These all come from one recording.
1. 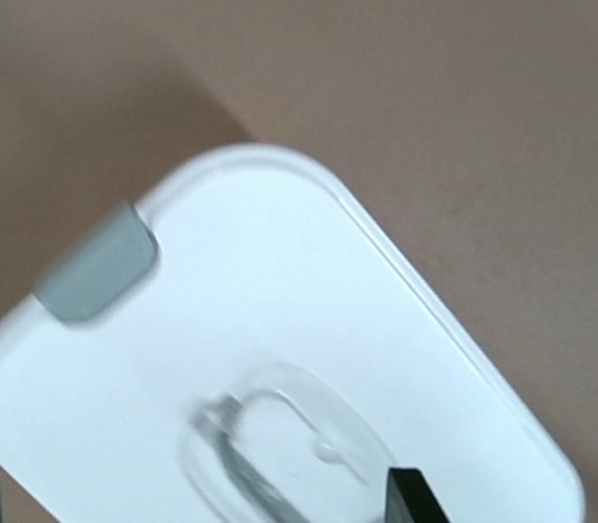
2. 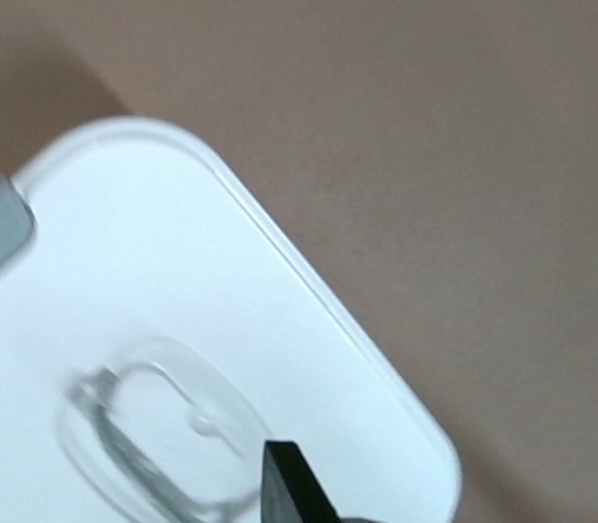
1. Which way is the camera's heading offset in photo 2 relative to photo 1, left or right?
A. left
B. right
B. right
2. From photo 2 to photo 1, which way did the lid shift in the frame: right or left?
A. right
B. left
A. right
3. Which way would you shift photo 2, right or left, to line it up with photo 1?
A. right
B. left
A. right
